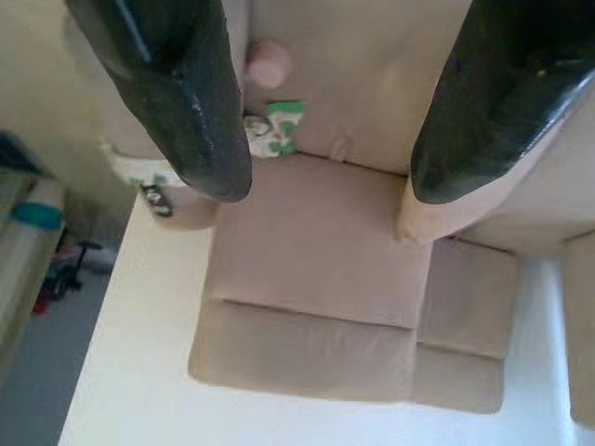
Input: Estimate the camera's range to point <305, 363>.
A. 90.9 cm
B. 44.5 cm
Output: A.
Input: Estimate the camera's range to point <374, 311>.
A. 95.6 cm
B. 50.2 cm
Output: A.
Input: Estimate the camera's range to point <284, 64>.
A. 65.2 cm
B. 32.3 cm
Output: A.
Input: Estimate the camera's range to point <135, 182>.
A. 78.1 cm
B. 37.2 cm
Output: A.
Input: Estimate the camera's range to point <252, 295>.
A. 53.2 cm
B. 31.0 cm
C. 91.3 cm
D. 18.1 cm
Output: C.
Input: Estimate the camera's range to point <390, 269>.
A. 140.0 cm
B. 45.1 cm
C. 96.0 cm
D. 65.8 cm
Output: C.
